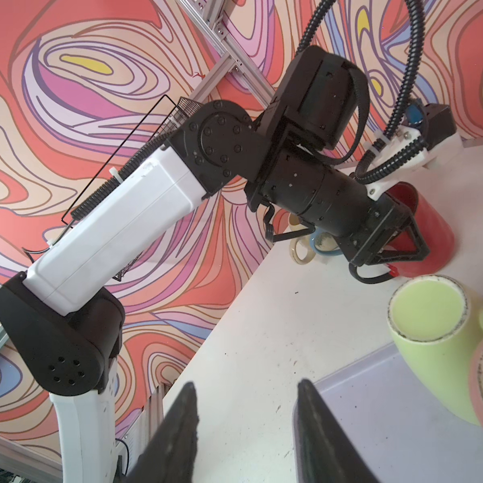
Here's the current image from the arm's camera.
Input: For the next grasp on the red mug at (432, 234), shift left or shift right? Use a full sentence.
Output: The red mug at (432, 234) is positioned to the gripper's right.
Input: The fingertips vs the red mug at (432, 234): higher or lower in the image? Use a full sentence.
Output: The fingertips are lower in the image.
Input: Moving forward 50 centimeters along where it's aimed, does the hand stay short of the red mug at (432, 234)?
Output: nope
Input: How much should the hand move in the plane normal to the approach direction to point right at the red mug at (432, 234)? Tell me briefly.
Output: Move the gripper 22.1 centimeters right and 4.5 centimeters down.
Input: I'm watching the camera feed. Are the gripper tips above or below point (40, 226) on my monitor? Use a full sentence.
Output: In the photo, the gripper tips are below point (40, 226).
